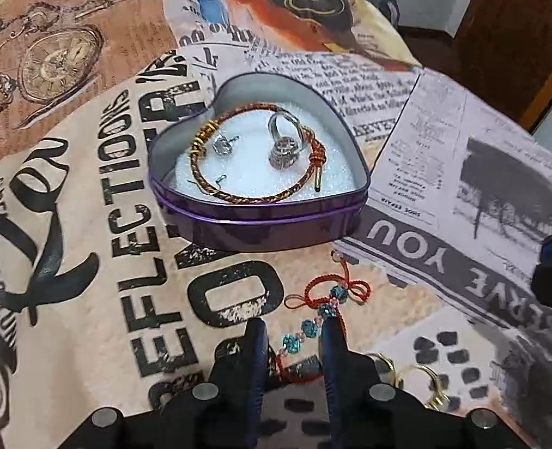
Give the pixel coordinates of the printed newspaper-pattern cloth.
(x=77, y=231)
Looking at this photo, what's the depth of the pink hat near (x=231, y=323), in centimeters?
Can't see any pink hat.
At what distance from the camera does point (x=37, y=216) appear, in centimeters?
17.8
